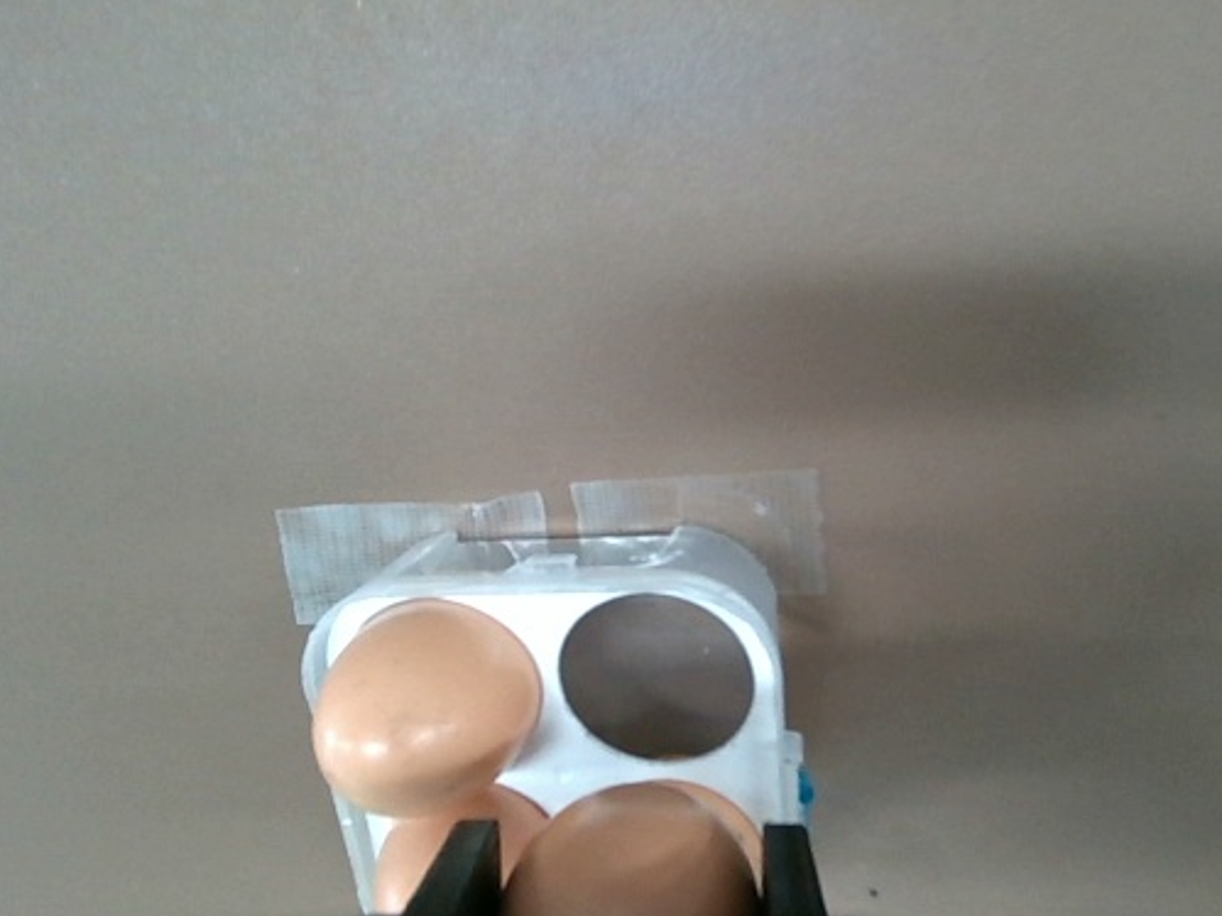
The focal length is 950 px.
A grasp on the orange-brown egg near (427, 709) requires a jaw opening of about 4 cm.
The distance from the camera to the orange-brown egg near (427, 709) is 18 cm.
